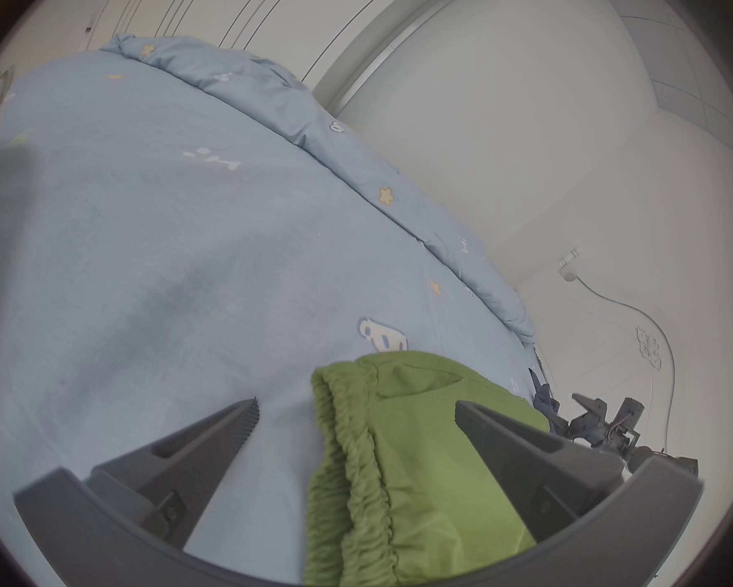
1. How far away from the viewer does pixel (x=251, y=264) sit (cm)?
around 12.1 cm
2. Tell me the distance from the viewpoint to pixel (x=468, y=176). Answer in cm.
around 127.3 cm
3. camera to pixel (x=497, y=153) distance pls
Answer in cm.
around 113.2 cm
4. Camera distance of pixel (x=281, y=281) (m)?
around 0.130 m
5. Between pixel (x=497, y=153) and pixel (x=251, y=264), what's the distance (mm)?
around 1640 mm
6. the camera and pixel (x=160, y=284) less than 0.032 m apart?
no
